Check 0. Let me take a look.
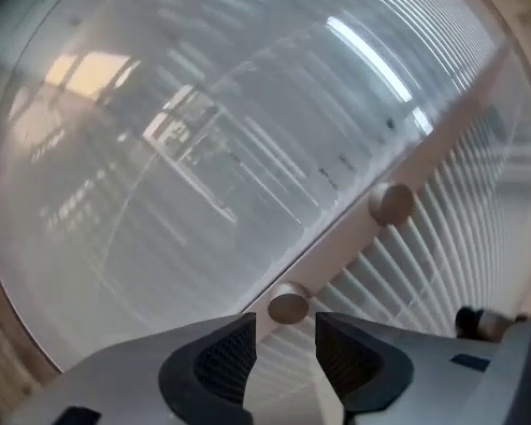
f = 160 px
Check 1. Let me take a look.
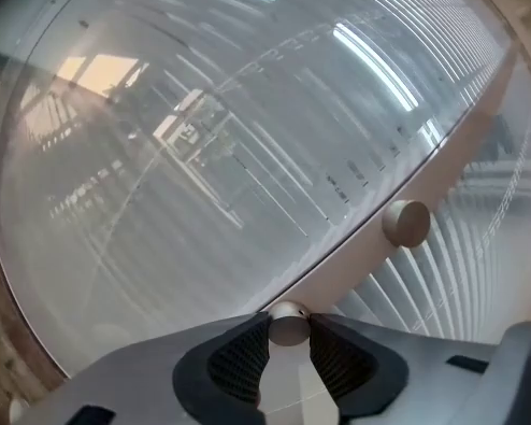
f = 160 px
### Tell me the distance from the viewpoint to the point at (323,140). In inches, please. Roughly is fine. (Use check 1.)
5in.

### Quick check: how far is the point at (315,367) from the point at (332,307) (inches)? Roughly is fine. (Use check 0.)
Around 5in, point to point.

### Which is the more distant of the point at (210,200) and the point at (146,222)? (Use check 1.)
It would be the point at (146,222).

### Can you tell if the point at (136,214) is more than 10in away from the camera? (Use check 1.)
no

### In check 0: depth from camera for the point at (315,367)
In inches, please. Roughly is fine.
7in.

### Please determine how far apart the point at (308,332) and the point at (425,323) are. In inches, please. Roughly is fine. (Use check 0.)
Roughly 9in.

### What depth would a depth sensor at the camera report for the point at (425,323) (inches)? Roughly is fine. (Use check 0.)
Approximately 6in.

